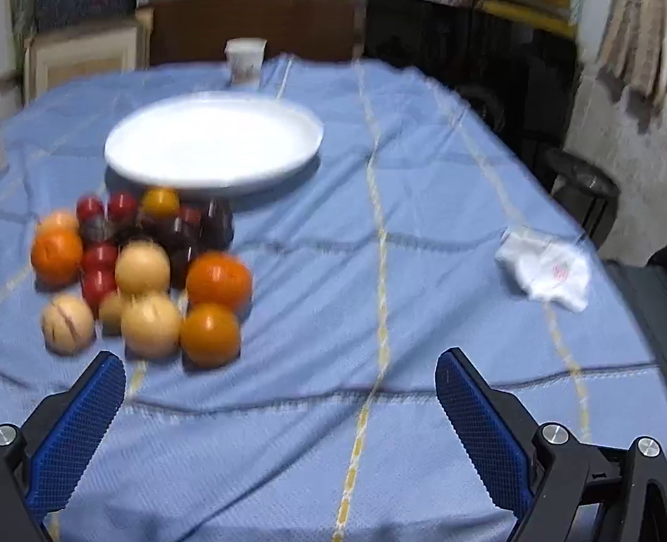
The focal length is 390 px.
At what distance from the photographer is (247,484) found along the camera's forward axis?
0.165 meters

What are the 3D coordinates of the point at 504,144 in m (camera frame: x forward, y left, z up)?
(1.573, -0.794, 0.552)

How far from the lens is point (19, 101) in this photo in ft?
4.057

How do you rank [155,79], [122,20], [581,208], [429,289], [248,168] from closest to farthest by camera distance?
[429,289]
[248,168]
[155,79]
[122,20]
[581,208]

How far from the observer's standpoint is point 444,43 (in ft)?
4.220

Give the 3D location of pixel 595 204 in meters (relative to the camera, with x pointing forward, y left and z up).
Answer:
(1.415, -1.179, 0.265)

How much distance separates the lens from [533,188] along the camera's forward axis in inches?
17.04

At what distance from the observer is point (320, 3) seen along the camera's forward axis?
4.078 ft

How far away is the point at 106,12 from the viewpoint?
1.196m

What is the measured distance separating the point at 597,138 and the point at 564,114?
208mm

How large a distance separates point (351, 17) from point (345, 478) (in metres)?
1.556

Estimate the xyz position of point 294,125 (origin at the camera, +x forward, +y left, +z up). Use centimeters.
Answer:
(47.3, 4.8, 18.7)

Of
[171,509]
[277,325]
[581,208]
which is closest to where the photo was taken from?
[171,509]

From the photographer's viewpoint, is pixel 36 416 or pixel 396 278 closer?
pixel 36 416

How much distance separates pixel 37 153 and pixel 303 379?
0.502 meters

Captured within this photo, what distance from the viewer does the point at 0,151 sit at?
367 mm

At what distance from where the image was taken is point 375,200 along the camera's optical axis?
39.3cm

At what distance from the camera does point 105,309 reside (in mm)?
227

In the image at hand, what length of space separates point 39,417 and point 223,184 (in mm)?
293

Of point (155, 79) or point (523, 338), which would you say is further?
point (155, 79)

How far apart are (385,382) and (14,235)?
0.373 m

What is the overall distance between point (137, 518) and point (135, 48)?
1.625 meters

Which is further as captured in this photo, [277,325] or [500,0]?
[500,0]
